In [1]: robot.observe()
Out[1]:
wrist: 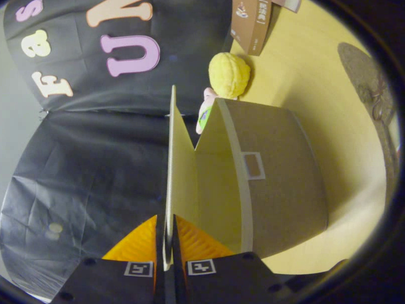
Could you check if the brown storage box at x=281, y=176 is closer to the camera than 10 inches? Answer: yes
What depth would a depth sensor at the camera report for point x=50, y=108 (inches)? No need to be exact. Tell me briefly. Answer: 32 inches, roughly.
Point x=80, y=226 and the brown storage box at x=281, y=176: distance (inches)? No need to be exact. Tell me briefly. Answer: About 34 inches, straight-line.
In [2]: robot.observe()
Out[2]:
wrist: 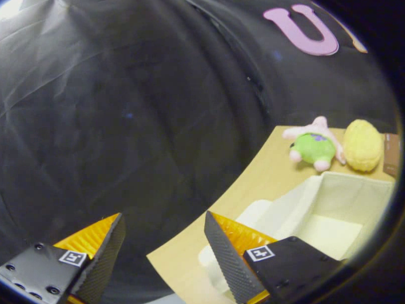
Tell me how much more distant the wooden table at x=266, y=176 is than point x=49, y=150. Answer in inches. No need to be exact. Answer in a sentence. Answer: The gap is 9 inches.
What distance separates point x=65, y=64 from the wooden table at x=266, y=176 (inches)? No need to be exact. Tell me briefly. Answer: Straight line: 30 inches.
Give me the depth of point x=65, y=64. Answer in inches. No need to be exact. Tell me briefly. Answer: 11 inches, roughly.
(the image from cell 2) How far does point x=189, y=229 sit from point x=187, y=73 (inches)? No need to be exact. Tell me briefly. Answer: 25 inches
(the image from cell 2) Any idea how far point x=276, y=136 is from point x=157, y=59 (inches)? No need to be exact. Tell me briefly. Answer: Around 23 inches.
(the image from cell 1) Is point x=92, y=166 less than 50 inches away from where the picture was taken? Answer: yes
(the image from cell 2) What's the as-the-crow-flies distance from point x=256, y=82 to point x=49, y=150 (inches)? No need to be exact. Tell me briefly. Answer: Best guess: 37 inches.
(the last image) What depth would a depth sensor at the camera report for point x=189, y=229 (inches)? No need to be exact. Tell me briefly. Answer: About 20 inches.
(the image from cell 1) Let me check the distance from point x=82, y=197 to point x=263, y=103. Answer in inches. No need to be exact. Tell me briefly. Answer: 35 inches
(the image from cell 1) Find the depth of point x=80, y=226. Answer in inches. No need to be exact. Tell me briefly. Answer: 22 inches from the camera.
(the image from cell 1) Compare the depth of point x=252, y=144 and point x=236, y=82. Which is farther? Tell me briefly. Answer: Probably point x=236, y=82.
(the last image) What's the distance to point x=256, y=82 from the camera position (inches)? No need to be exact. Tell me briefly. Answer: Roughly 30 inches.
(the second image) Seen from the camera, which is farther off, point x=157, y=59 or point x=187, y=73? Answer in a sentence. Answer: The more distant is point x=187, y=73.
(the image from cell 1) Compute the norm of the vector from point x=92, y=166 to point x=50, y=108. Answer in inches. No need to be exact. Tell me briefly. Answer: Straight line: 30 inches.
